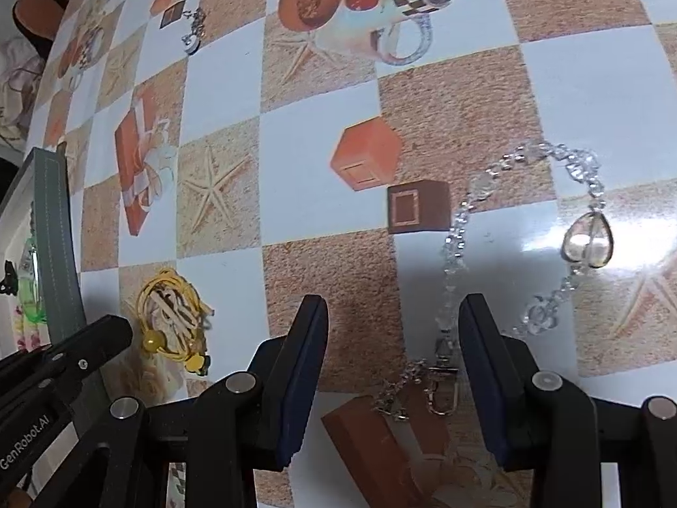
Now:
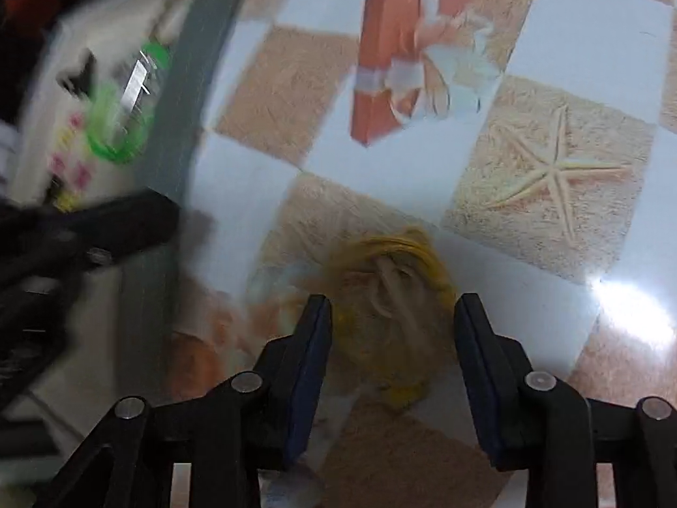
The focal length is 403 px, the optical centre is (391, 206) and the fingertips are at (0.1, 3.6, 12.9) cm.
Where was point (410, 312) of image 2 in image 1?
[176, 315]
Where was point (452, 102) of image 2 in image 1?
[162, 182]
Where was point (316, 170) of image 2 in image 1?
[124, 263]
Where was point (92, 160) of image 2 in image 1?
[36, 328]
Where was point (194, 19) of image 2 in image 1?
[40, 211]
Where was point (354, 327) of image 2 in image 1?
[165, 341]
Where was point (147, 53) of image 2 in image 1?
[32, 243]
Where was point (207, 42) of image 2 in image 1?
[56, 219]
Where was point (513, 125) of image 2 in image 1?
[189, 176]
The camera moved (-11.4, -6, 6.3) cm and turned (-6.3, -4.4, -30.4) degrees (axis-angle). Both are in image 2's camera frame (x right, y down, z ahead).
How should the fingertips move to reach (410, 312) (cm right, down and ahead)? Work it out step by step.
Same point in image 1: (176, 315)
Lens distortion: too large to triangulate
Depth by eye ~ 13.7 cm
Right of the camera = (x - centre x) * depth / focal length = (410 - 391) * 13.7 / 403 = 0.6 cm
Down from the camera = (y - centre y) * depth / focal length = (312 - 206) * 13.7 / 403 = 3.6 cm
From the fingertips = (right, down, depth) - fingertips = (0.6, 3.6, 13.7) - (0.1, 3.6, 12.9) = (0.5, 0.0, 0.8) cm
Between the fingers? maybe
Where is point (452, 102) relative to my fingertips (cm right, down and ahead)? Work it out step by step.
Same point in image 1: (162, 182)
Lens distortion: too large to triangulate
Depth by eye ~ 15.3 cm
Right of the camera ~ 2.4 cm
Down from the camera ~ -4.1 cm
From the fingertips = (right, down, depth) - fingertips = (2.4, -4.1, 15.3) - (0.1, 3.6, 12.9) = (2.3, -7.7, 2.4) cm
Between the fingers? no
